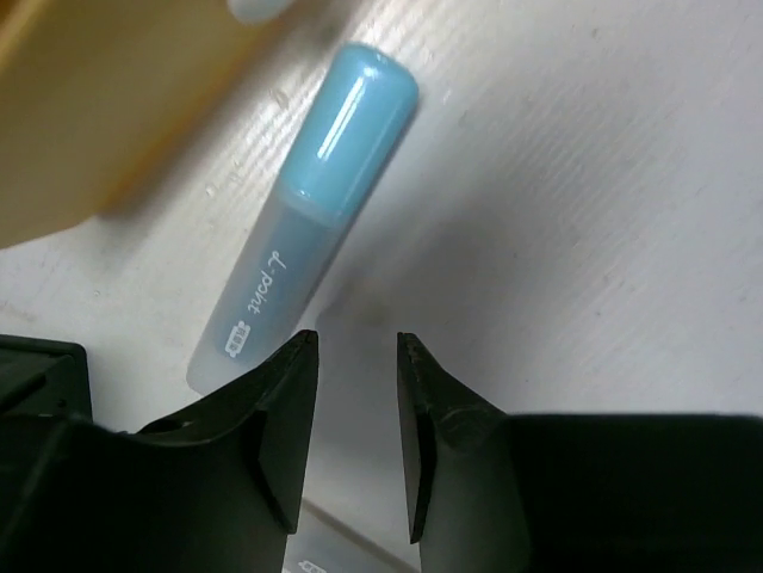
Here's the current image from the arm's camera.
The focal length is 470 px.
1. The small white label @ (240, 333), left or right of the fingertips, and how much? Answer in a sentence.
The left/right gap between the gripper fingers and the small white label @ (240, 333) measures 0.037 meters left.
